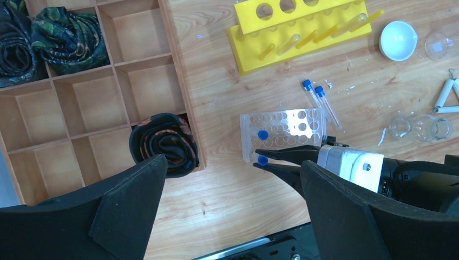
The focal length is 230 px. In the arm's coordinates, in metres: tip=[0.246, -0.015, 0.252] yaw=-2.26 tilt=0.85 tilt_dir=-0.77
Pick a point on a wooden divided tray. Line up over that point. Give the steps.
Wooden divided tray: at (82, 97)
Where the gripper would land: (221, 139)
Error right in the image ≈ -0.218 m
Error up in the image ≈ 0.062 m
Image right, in the arm's axes = (cos(yaw), sin(yaw)) = (cos(-2.26), sin(-2.26)) = (-0.636, -0.772)
Image up, in the arm's axes = (-sin(yaw), cos(yaw)) = (0.772, -0.636)
Move = error right × image right + error up × image up = -0.218 × (-0.636, -0.772) + 0.062 × (0.772, -0.636) = (0.187, 0.129) m
Target = tip + move = (0.246, -0.015) + (0.187, 0.129) = (0.433, 0.114) m
Distance to move = √(0.187² + 0.129²) = 0.227 m
Lined up already (within 0.02 m)? 0.227 ≥ 0.02, so no
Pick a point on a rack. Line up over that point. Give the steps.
Rack: at (282, 132)
Where the gripper would land: (221, 139)
Error right in the image ≈ 0.095 m
Error up in the image ≈ 0.012 m
Image right, in the arm's axes = (cos(yaw), sin(yaw)) = (cos(-2.26), sin(-2.26)) = (-0.636, -0.772)
Image up, in the arm's axes = (-sin(yaw), cos(yaw)) = (0.772, -0.636)
Move = error right × image right + error up × image up = 0.095 × (-0.636, -0.772) + 0.012 × (0.772, -0.636) = (-0.051, -0.081) m
Target = tip + move = (0.246, -0.015) + (-0.051, -0.081) = (0.195, -0.096) m
Distance to move = √((-0.051)² + (-0.081)²) = 0.096 m
Lined up already (within 0.02 m)? 0.096 ≥ 0.02, so no
